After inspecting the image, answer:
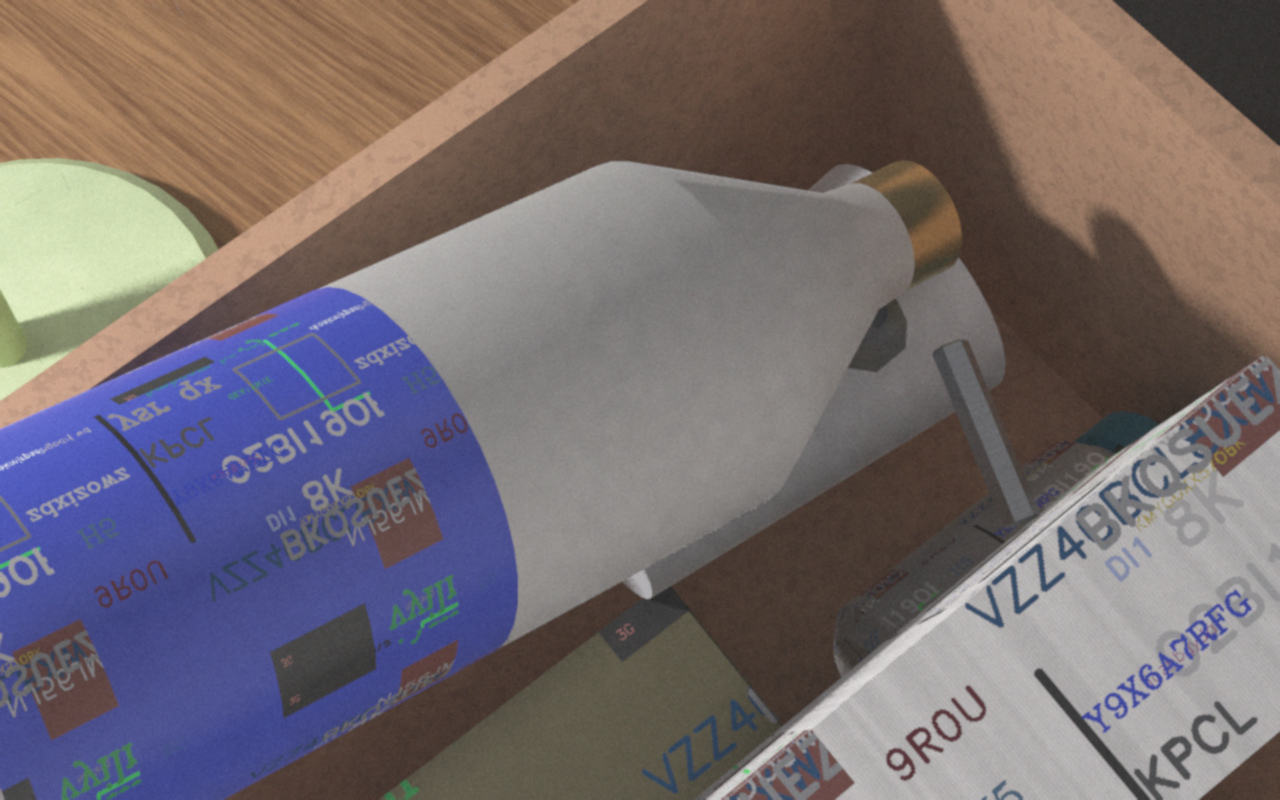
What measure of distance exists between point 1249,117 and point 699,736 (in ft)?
1.462

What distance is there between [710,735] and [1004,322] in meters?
0.176

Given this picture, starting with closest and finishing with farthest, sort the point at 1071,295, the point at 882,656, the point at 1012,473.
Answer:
the point at 882,656
the point at 1012,473
the point at 1071,295

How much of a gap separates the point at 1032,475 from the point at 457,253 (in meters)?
0.189

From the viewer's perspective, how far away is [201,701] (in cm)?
47.7

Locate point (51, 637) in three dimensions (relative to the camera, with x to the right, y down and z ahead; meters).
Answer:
(-0.109, 0.044, 0.461)

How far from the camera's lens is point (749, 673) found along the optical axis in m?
0.704

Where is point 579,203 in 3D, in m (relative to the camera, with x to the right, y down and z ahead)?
(-0.013, -0.043, 0.550)

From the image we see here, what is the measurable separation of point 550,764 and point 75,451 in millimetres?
198

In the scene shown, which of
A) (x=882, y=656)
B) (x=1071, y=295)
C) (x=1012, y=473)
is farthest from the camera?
(x=1071, y=295)

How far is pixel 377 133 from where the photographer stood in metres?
0.804

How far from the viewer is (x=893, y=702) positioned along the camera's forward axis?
0.423 metres

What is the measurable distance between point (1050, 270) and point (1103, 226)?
0.047 metres

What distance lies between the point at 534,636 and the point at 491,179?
15.5 cm

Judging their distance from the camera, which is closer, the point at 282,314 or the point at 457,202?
the point at 282,314

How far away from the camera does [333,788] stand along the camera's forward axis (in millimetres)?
699

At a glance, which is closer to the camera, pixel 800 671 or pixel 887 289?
pixel 887 289

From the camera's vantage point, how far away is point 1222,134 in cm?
57.6

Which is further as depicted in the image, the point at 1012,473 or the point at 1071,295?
the point at 1071,295

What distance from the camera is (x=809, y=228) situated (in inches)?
22.57

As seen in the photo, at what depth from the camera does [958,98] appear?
2.217 feet

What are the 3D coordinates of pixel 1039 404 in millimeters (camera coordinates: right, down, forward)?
(118, 1, 734)

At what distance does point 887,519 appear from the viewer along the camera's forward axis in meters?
0.722
